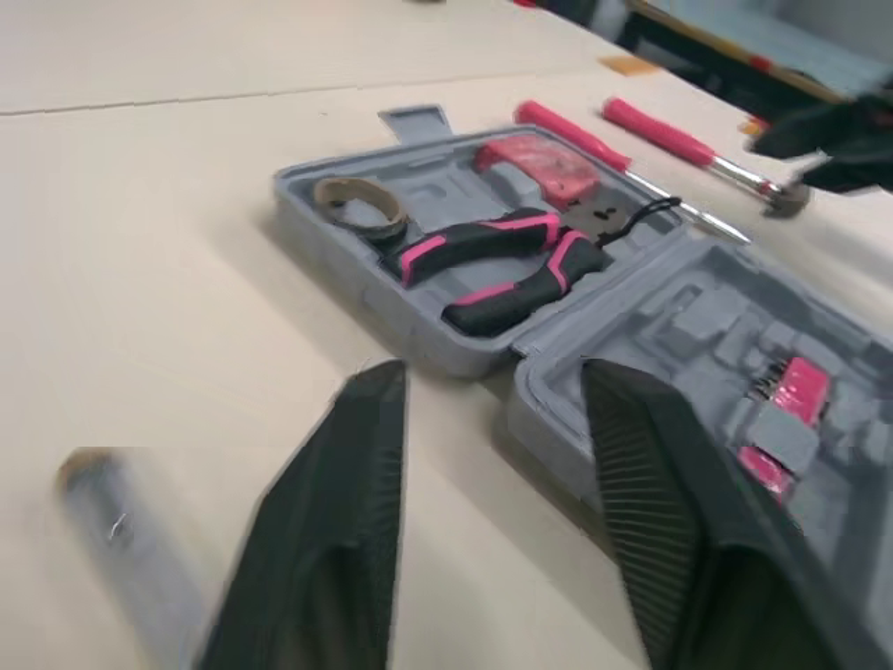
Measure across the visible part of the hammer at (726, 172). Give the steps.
Actual size ≈ 17.0 cm
Edges: (602, 115), (802, 208)
Size in the image = √((802 − 602)² + (208 − 115)²) = 221 px
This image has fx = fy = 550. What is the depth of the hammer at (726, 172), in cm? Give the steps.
Distance from the camera = focal length × actual size / size in the image = 550 × 17.0 / 221 = 42.3 cm
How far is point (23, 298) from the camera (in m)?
0.154
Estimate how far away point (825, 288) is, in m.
0.319
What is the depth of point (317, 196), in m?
0.210
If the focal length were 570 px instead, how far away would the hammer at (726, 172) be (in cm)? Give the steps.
Distance from the camera = focal length × actual size / size in the image = 570 × 17.0 / 221 = 43.8 cm
